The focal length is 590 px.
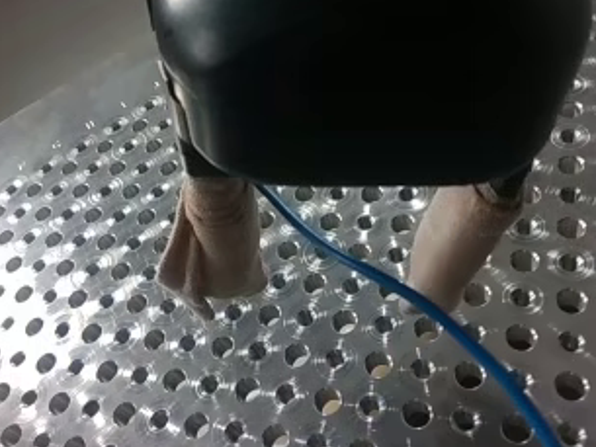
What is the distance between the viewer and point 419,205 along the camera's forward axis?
222 mm

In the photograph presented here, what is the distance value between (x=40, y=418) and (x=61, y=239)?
84mm

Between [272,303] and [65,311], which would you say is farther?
[65,311]

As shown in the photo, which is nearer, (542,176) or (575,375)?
(575,375)

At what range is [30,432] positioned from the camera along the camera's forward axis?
0.211 m

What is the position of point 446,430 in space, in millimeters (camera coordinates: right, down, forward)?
(43, 60, 171)

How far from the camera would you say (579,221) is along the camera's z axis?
0.200 m

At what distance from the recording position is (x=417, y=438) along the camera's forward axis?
0.172 metres

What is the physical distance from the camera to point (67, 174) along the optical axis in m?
0.294

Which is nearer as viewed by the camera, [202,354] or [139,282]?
[202,354]

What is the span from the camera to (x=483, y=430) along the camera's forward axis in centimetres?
16.8

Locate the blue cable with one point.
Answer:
(438, 315)

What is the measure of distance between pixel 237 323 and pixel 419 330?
65mm

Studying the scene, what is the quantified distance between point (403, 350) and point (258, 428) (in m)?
0.053

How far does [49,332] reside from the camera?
0.776 feet

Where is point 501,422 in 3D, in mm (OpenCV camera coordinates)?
(58, 57, 168)

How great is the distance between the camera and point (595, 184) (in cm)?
20.7

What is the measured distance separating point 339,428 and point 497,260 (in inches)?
3.02
